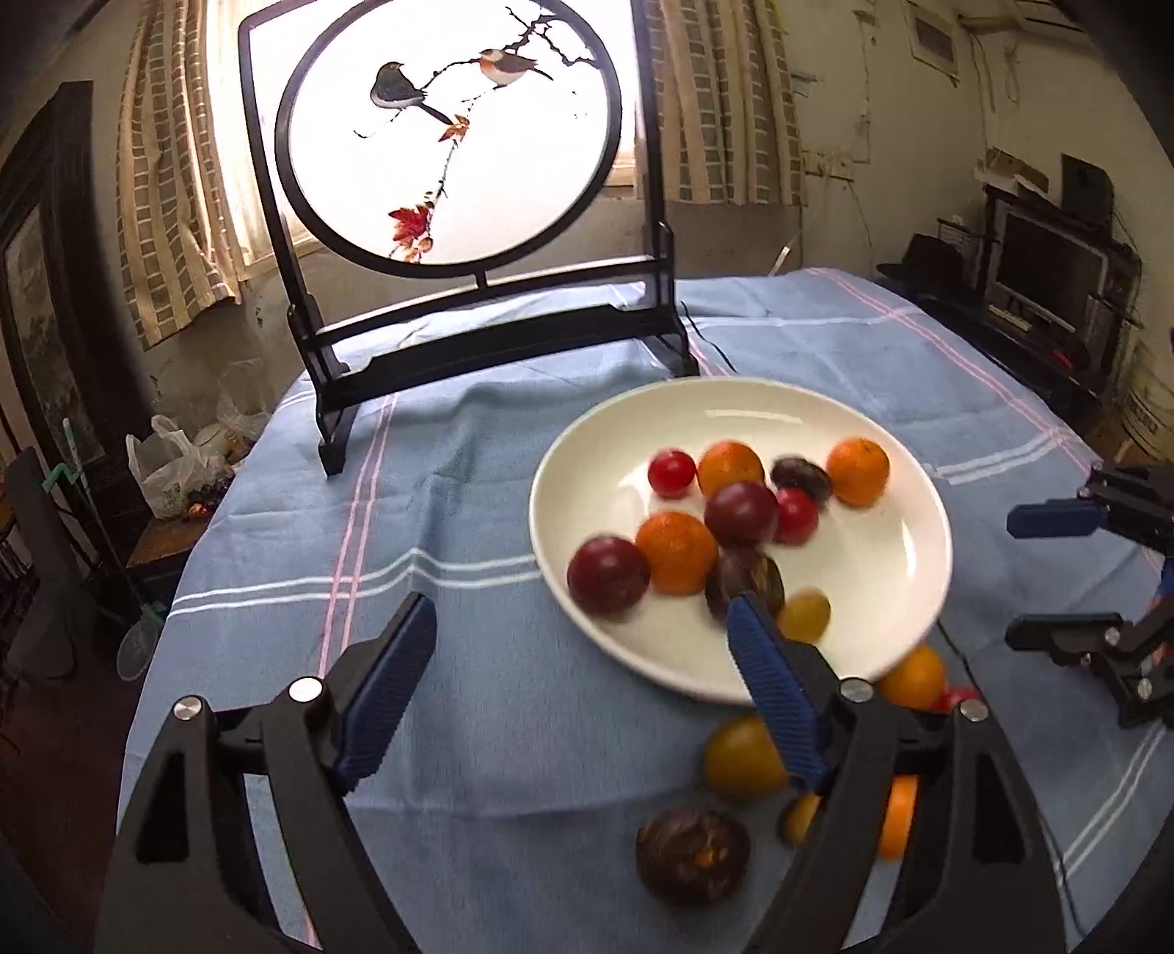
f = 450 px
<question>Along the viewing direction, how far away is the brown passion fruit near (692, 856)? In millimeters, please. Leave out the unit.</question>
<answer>117</answer>
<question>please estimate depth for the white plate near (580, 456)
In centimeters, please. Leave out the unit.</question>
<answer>29.7</answer>
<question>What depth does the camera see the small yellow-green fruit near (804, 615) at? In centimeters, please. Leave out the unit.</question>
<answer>17.7</answer>
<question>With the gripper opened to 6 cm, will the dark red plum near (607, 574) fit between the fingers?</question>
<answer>yes</answer>
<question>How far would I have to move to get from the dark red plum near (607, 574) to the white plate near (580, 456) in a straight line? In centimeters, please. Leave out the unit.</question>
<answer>11.6</answer>
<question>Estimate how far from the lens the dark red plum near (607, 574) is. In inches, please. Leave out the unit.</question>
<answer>7.8</answer>
